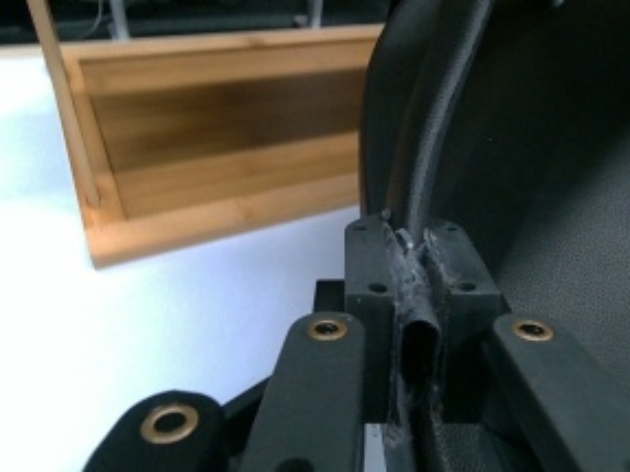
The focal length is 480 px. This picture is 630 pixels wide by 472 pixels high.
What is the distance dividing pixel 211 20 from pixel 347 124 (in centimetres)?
189.2

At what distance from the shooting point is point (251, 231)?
27.0 cm

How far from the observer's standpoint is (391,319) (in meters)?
0.081

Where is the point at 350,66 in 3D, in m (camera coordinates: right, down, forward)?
(0.032, -0.149, 0.418)

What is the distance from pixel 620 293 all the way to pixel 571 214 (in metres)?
0.033

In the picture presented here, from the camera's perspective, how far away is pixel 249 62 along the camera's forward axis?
402 millimetres

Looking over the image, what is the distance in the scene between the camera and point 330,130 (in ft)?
1.127

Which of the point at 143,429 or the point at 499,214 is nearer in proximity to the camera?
the point at 143,429

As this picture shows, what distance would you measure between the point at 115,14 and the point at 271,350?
1772 mm

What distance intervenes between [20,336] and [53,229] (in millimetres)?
65

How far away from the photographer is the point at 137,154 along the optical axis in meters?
0.302

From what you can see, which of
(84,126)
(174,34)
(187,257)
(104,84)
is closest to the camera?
(187,257)

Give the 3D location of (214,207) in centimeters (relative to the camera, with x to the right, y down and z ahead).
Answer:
(-5.5, -1.6, 26.8)

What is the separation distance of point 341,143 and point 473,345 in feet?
0.877

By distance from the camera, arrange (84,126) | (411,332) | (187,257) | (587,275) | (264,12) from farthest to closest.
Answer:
(264,12), (84,126), (187,257), (587,275), (411,332)

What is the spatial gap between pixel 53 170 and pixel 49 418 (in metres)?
0.156

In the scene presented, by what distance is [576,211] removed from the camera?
6.78 inches

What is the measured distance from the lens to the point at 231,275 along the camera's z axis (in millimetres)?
247

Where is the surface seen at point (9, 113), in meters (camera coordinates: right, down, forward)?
(-0.197, -0.080, 0.327)

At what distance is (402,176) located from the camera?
0.112 m

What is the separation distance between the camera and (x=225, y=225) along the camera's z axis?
0.856 ft

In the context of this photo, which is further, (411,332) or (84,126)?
(84,126)

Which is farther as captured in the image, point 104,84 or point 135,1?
point 135,1
